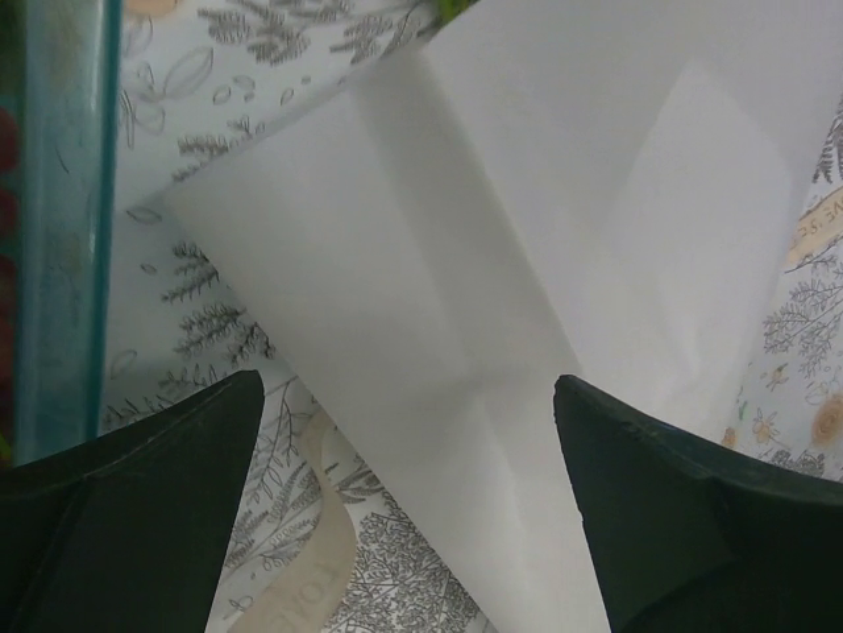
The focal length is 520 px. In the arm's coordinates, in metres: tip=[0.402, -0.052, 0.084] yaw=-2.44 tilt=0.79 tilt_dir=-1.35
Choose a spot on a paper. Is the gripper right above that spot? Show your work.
Paper: at (560, 190)
Going straight down, the gripper lands at: (341, 337)
Gap right in the picture: about 0.049 m
Gap up in the picture: about 0.054 m
Picture right, in the arm's axes = (cos(yaw), sin(yaw)) = (cos(-2.44), sin(-2.44)) = (-0.764, -0.645)
Picture up, in the arm's axes = (-sin(yaw), cos(yaw)) = (0.645, -0.764)
Move = gap right * picture right + gap up * picture up = 0.049 * (-0.764, -0.645) + 0.054 * (0.645, -0.764) = (-0.003, -0.073) m
New position = tip + move = (0.402, -0.052) + (-0.003, -0.073) = (0.399, -0.125) m
Length of the move = sqrt((-0.003)^2 + (-0.073)^2) = 0.073 m
Lined up (within 0.02 m)? 0.073 >= 0.02, so no
